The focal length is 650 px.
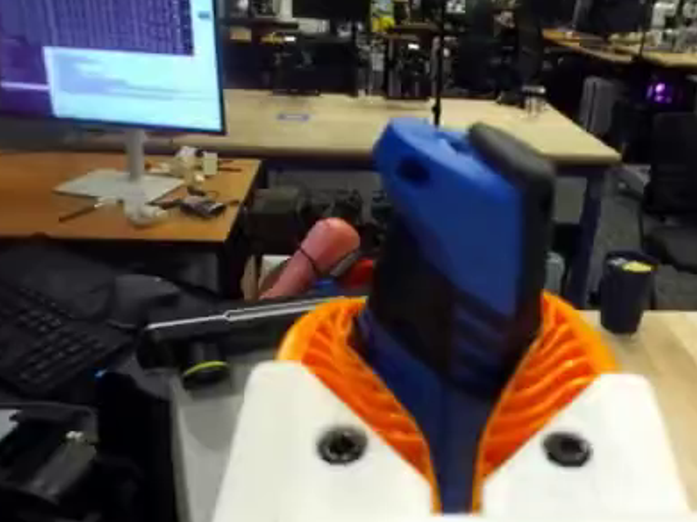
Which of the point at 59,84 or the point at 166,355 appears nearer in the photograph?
the point at 166,355

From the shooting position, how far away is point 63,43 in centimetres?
158.1

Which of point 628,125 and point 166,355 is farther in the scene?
point 628,125

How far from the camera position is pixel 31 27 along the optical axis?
1.587 meters

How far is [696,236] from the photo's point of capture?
2506mm

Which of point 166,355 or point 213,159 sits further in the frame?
point 213,159

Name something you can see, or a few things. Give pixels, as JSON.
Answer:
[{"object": "screwdriver", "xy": [457, 266]}]

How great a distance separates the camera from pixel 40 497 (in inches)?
13.77

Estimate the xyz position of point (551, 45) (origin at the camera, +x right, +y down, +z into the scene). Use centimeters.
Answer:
(174.0, -185.5, 544.0)

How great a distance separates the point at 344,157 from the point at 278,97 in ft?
3.026

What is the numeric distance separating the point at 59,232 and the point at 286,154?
0.867 meters

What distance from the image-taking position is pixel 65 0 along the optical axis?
1539 mm

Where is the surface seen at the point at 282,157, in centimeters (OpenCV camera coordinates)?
(-20.9, -33.8, 218.9)

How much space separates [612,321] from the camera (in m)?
0.913

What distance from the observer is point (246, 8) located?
4462 millimetres

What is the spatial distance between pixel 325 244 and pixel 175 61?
0.671 metres

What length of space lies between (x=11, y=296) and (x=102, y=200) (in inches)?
29.56

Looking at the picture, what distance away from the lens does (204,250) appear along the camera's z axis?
59.16 inches
